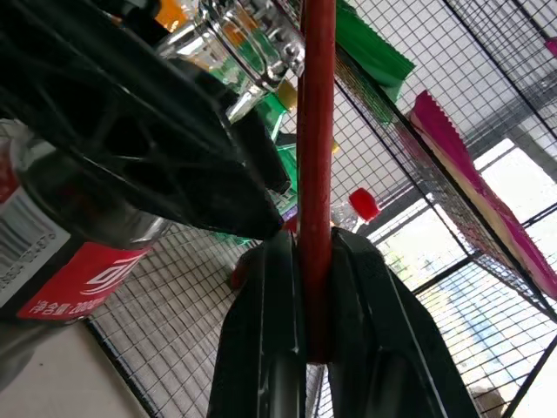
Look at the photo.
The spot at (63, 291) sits 10.4cm from the camera.
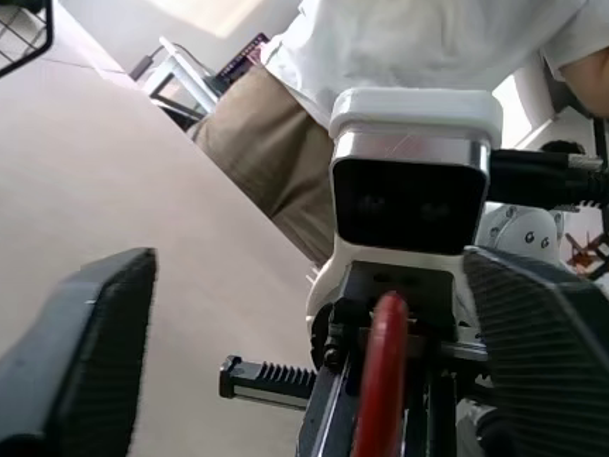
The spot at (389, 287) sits 16.9cm from the camera.
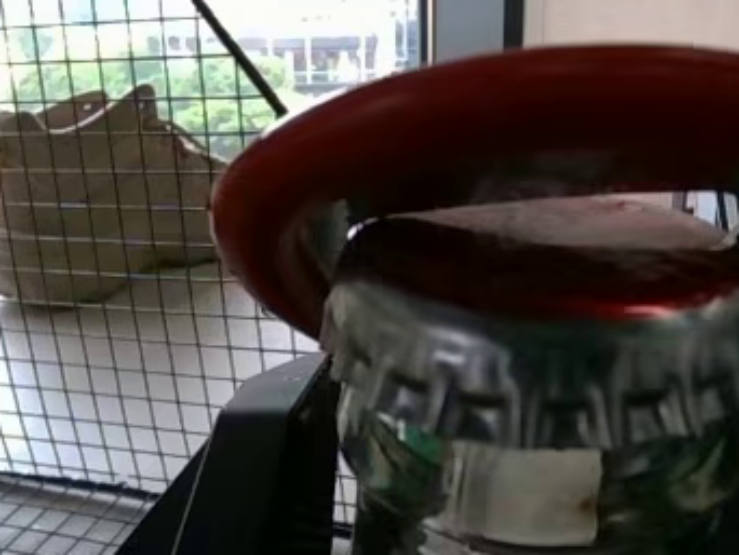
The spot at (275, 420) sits 7.8cm from the camera.
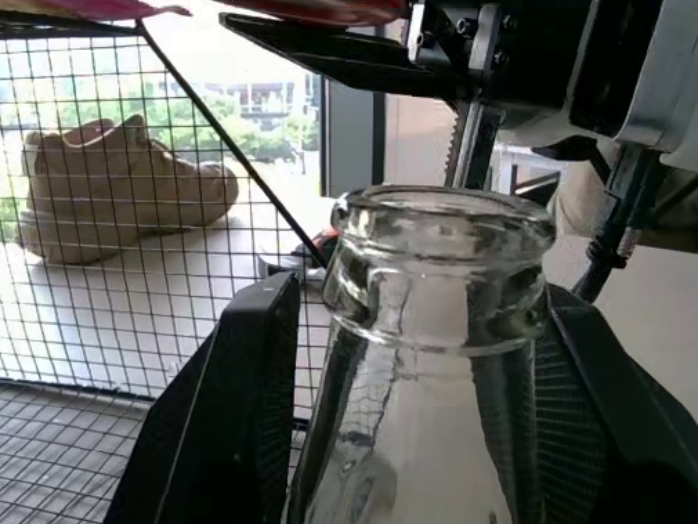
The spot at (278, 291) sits 8.6cm from the camera.
